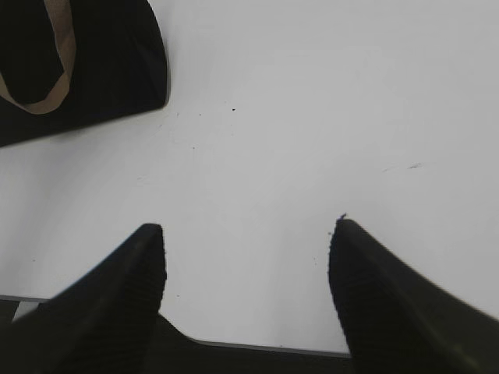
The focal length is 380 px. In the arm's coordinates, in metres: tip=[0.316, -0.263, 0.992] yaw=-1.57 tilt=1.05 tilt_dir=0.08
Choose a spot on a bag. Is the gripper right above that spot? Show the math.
Bag: pixel (92, 66)
Spot straight below the gripper: (285, 365)
Offset right in the image ≈ -0.197 m
Offset up in the image ≈ 0.311 m
Image right, in the arm's axes = (cos(yaw), sin(yaw)) = (cos(-1.57), sin(-1.57)) = (0.001, -1.000)
Image up, in the arm's axes = (-sin(yaw), cos(yaw)) = (1.000, 0.001)
Move = offset right × image right + offset up × image up = -0.197 × (0.001, -1.000) + 0.311 × (1.000, 0.001) = (0.311, 0.197) m
Target = tip + move = (0.316, -0.263) + (0.311, 0.197) = (0.627, -0.066) m
Distance to move = √(0.311² + 0.197²) = 0.368 m
Lined up (within 0.02 m)? 0.368 ≥ 0.02, so no
